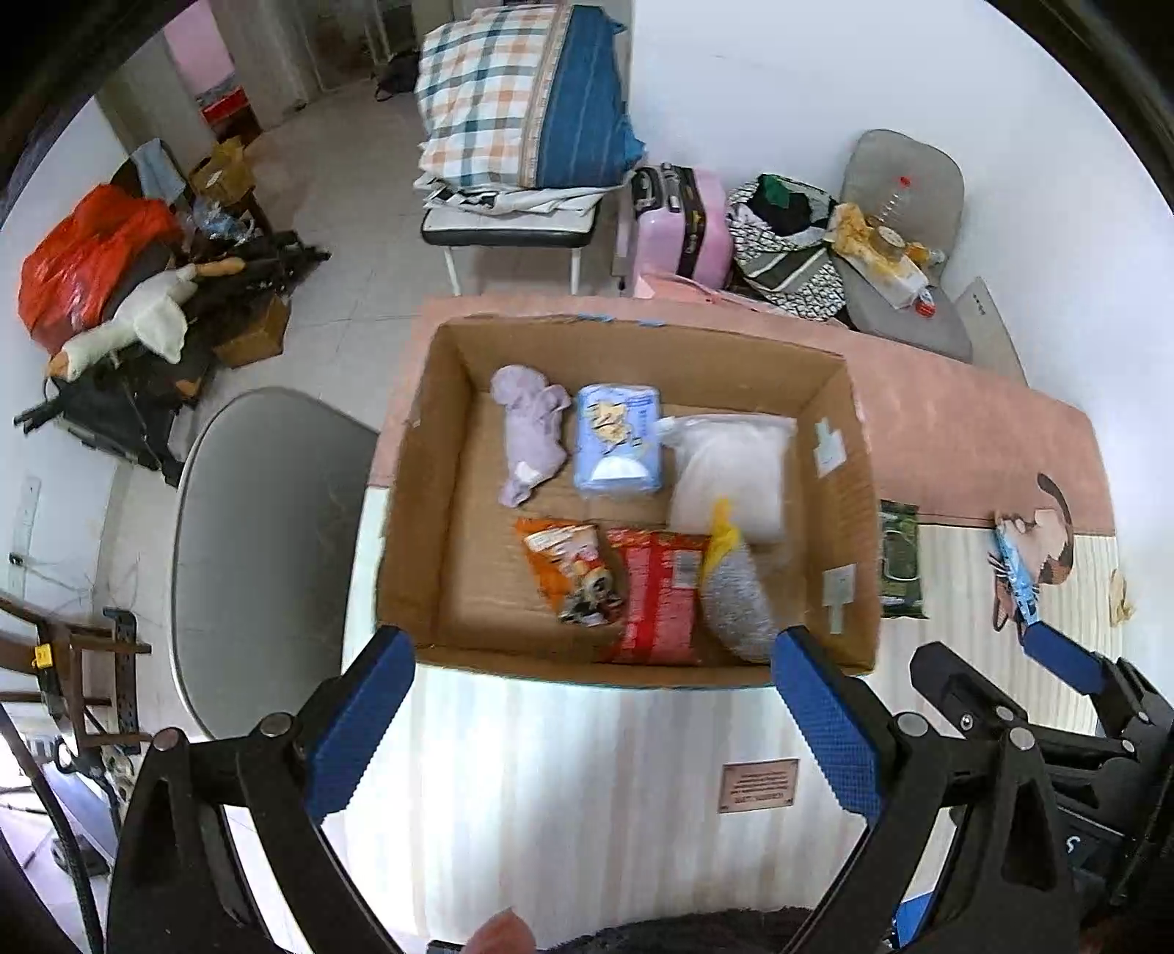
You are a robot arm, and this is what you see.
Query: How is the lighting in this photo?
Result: Bright, with glare on the tabletop
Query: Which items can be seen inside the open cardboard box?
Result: The box holds a lilac cloth item, a blue pack, a white pouch, an orange packet, a red packet and a grey item with a yellow end.
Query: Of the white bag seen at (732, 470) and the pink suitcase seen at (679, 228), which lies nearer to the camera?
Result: The white bag
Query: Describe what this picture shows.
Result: An open cardboard box of assorted packets and soft items sits on a table in a cluttered room, with black and blue gripper jaws in the foreground.
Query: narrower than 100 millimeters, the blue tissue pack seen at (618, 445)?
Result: Yes
